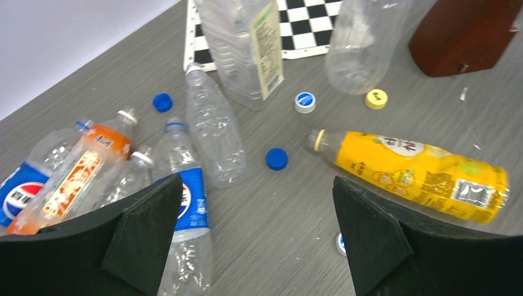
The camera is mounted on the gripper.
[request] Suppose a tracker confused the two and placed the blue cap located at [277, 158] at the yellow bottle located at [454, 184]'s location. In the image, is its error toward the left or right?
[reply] right
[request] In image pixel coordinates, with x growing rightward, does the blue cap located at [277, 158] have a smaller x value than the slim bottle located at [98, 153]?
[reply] no
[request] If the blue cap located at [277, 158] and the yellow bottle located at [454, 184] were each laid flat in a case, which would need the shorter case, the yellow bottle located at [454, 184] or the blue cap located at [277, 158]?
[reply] the blue cap
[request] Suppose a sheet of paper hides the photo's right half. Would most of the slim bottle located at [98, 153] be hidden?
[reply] no
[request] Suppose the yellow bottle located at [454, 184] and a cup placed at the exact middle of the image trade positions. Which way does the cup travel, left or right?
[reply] right
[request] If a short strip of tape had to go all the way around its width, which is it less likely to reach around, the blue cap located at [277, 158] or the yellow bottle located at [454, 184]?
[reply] the yellow bottle
